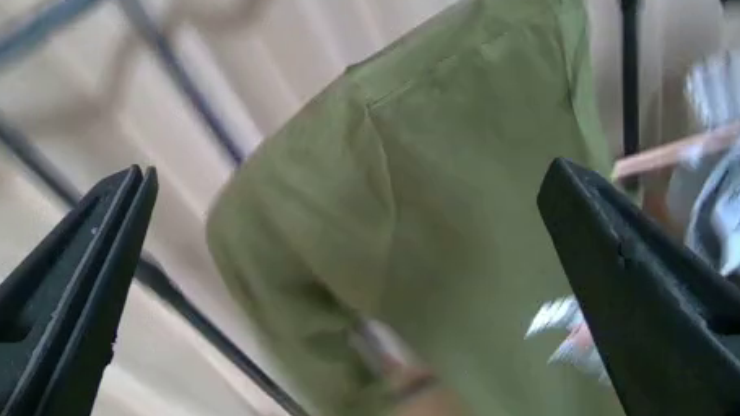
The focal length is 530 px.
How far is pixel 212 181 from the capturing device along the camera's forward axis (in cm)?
79.9

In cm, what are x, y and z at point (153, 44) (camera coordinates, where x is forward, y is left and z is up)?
(63.1, 26.8, 20.4)

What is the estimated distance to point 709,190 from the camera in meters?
0.876

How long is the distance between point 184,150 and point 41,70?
211 millimetres

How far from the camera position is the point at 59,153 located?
2.193 ft

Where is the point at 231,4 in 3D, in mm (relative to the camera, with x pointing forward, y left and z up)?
(716, 191, 285)

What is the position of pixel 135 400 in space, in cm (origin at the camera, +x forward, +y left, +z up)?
(101.1, 46.4, -38.4)

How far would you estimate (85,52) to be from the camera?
63.0 centimetres

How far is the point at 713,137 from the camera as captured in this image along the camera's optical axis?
892 millimetres

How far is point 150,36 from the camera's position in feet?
2.042

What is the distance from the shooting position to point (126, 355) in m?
0.915

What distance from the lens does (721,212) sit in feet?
2.848

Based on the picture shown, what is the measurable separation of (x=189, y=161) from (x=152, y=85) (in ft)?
0.477

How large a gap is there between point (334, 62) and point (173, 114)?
0.810 feet

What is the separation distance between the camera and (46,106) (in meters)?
0.647
